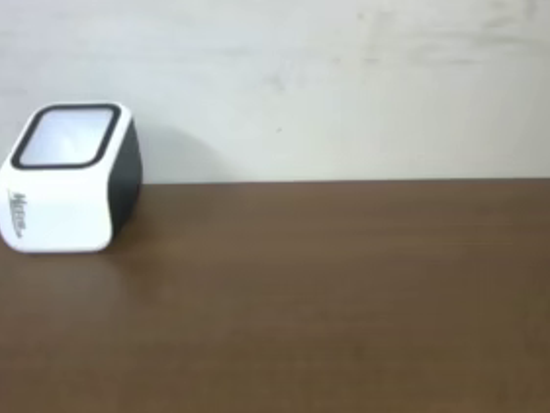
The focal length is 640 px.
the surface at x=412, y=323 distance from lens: 41 cm.
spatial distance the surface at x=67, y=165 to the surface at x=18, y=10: 17 cm.
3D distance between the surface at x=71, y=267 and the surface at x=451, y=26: 37 cm.
